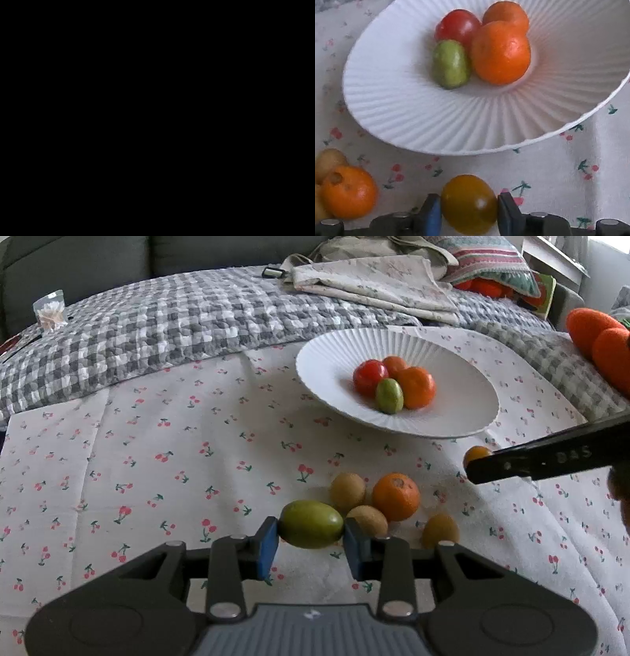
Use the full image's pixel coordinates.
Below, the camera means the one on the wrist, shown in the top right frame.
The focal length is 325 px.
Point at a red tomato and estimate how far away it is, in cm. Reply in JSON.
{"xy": [456, 27], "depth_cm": 23.0}
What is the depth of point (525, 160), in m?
0.187
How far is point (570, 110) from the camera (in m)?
0.159
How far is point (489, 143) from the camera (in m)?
0.155
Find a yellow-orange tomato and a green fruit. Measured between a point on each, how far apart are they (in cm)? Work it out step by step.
Yellow-orange tomato: pixel (469, 202), depth ~ 13.0 cm
Green fruit: pixel (450, 63), depth ~ 21.4 cm
Gap in the image plane ~ 7.3 cm
Depth gap = 21.4 - 13.0 = 8.4 cm
Total distance = sqrt(gap in the image plane**2 + depth gap**2) = sqrt(7.3**2 + 8.4**2) = 11.1 cm
